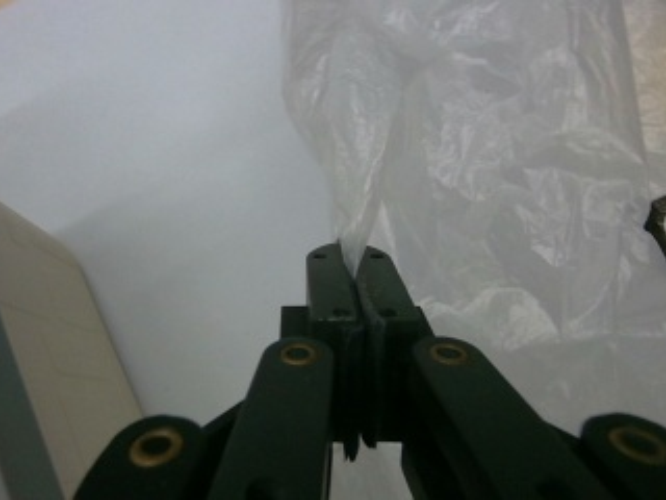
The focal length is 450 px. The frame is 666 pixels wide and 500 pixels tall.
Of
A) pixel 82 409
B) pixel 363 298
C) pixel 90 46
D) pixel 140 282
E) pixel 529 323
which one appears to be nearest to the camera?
pixel 363 298

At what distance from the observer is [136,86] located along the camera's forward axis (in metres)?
0.215

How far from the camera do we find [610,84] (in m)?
0.191

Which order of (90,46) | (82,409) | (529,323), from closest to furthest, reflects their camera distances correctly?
(82,409) → (529,323) → (90,46)

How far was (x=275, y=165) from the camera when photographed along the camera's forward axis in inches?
7.59

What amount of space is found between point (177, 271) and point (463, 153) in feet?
0.411

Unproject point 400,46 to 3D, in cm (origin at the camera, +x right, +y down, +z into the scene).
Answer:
(2.9, -8.7, 19.6)

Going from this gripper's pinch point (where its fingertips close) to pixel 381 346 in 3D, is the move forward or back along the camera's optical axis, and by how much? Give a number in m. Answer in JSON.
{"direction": "back", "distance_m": 0.034}

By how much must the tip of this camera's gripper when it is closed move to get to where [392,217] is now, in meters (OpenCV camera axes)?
(0.019, -0.020, 0.060)

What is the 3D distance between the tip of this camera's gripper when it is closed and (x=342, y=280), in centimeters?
1.5

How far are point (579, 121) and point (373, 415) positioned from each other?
162 millimetres

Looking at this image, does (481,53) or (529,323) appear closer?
(529,323)

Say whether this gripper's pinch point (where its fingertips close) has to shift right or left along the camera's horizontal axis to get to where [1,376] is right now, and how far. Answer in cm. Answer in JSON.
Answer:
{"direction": "left", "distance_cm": 7.4}

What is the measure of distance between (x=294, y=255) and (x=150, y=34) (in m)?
0.143

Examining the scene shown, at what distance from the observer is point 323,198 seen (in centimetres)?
18.6

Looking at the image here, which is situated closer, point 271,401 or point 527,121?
point 271,401

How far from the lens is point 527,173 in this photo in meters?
0.181

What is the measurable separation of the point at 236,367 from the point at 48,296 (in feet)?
0.225

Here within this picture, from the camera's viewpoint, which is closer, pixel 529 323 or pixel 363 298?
pixel 363 298

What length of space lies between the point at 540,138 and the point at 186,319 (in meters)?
0.159

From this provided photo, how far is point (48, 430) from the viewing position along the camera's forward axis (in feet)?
0.333

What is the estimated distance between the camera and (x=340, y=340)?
8.1cm

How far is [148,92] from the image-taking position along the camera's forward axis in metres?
0.213

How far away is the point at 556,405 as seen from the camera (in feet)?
0.491

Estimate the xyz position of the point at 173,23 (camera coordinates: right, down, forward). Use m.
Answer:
(-0.081, -0.115, 0.225)

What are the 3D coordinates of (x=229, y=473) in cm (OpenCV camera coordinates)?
(-1.1, 2.5, 4.9)

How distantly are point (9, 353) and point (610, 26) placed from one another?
249 mm
